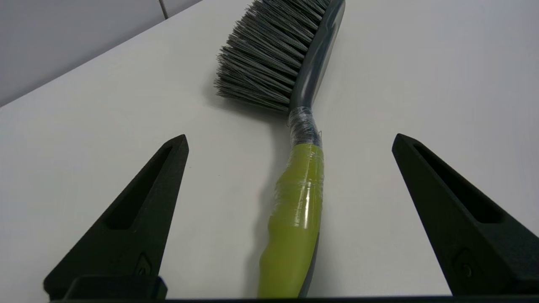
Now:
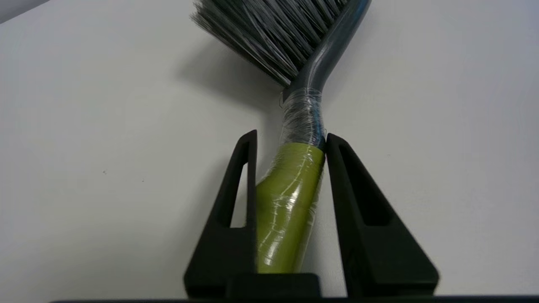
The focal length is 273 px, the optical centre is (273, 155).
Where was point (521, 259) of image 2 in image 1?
hidden
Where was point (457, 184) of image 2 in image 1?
hidden
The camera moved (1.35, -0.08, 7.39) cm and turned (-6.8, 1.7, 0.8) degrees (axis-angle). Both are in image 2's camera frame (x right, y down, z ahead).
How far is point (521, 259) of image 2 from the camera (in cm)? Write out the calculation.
In image 1: hidden, so can't triangulate
Depth: about 12.5 cm
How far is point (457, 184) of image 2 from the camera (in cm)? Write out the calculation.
In image 1: hidden, so can't triangulate
Depth: about 14.1 cm
